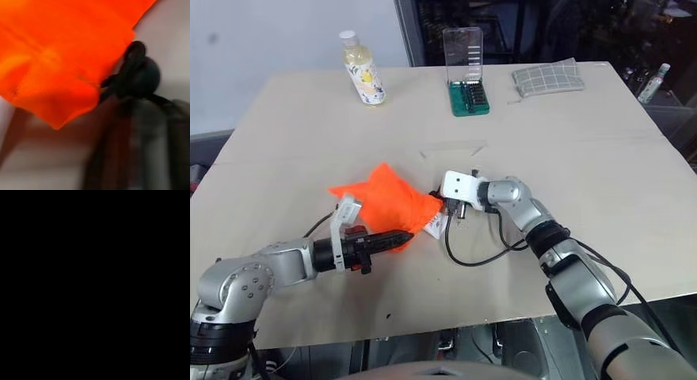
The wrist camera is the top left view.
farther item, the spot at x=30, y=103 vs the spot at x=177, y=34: the spot at x=177, y=34
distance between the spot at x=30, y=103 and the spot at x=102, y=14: 42 millimeters
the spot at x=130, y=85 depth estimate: 88 millimeters
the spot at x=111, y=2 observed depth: 103 millimeters
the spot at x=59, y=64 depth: 79 millimeters
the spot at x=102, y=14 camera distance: 94 millimeters
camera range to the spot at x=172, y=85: 101 millimeters
